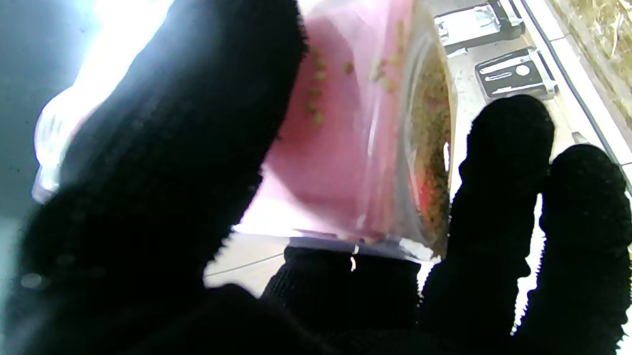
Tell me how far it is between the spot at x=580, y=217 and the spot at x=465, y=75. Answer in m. Around 0.54 meters, point to point.
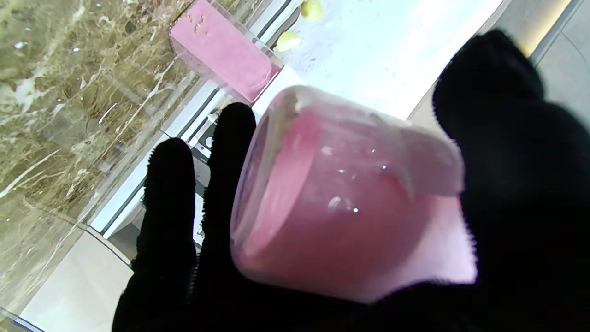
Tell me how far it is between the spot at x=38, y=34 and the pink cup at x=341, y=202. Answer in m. Around 0.18 meters, point to point.
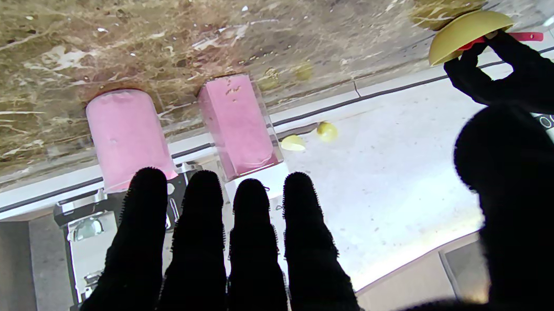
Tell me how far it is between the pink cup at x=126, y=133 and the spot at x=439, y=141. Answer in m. Around 0.59 meters, point to point.
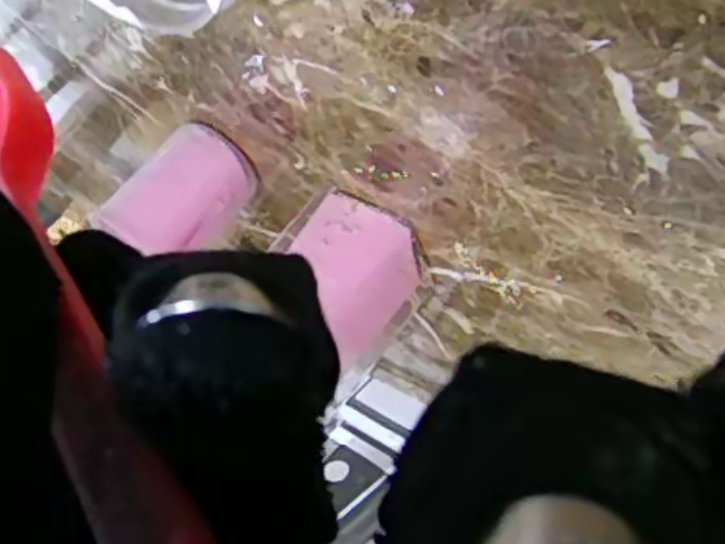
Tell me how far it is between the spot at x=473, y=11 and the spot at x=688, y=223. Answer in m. Around 0.09 meters, point to point.
